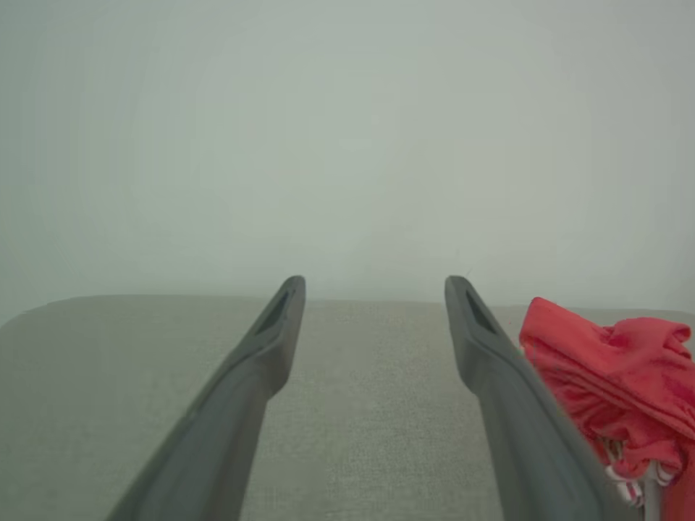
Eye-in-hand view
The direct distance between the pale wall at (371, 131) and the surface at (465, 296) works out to 49 cm.
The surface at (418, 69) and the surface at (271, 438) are 50 cm apart.
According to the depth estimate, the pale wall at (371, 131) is 53 cm from the camera.
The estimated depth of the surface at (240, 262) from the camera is 60 cm.
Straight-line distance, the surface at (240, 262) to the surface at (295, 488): 41 cm.
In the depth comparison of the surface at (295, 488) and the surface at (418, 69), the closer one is the surface at (295, 488).
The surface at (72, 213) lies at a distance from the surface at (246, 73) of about 34 cm.
